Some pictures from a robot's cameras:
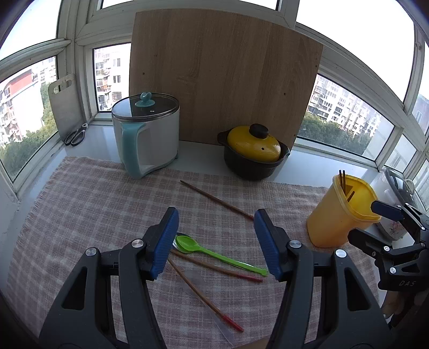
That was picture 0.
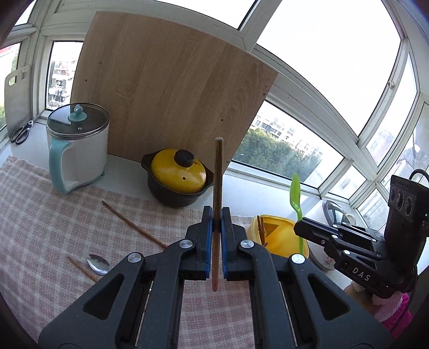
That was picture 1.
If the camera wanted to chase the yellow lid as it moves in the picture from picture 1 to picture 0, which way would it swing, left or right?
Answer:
Right
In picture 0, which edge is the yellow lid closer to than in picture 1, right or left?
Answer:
Right
